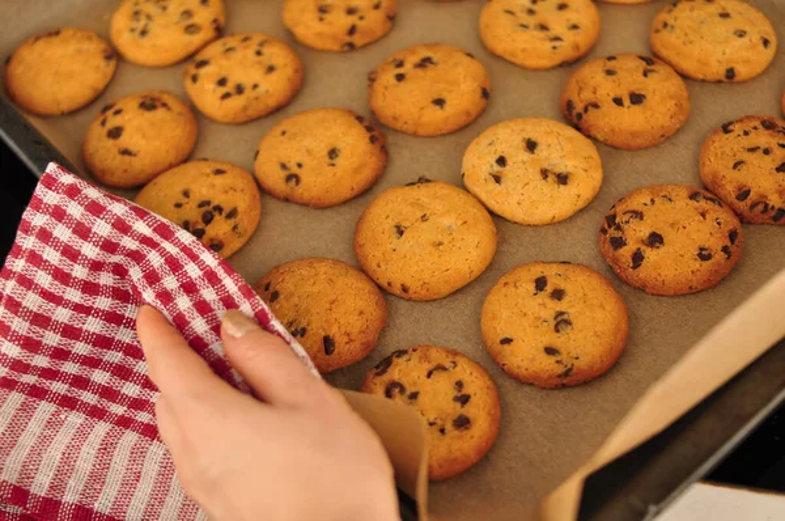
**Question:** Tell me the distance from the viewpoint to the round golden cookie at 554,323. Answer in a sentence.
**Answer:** The depth is 17.4 inches.

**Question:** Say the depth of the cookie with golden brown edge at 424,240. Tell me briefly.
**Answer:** Somewhere near 18.4 inches.

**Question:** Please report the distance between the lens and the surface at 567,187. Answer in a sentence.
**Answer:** It's about 18.7 inches away.

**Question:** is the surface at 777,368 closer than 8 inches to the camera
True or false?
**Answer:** false

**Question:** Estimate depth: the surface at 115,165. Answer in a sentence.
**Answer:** I'd say 20.0 inches.

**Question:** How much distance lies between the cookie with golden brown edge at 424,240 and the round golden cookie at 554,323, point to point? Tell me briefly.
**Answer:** Best guess: 2.6 inches.

